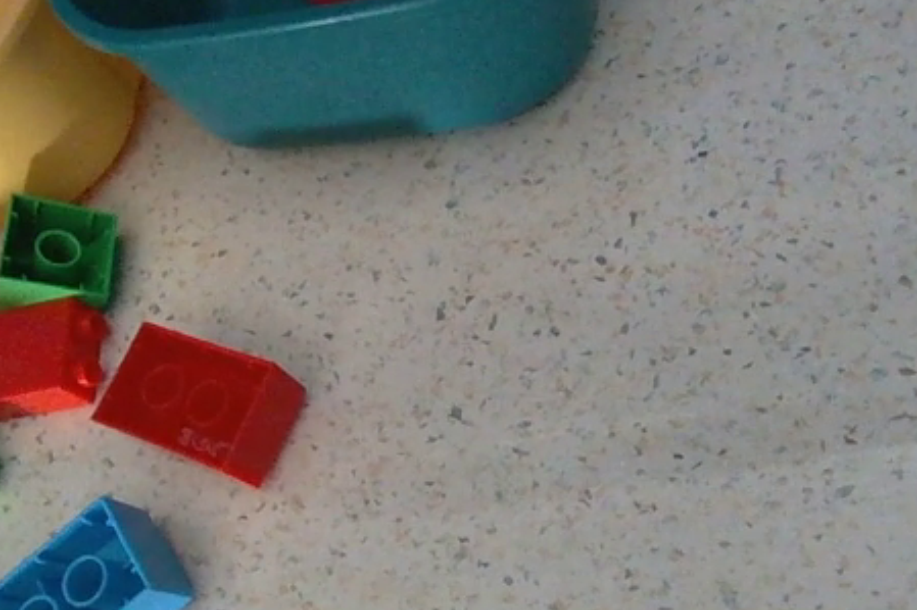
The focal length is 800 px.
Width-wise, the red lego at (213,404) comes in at 3.1 centimetres.
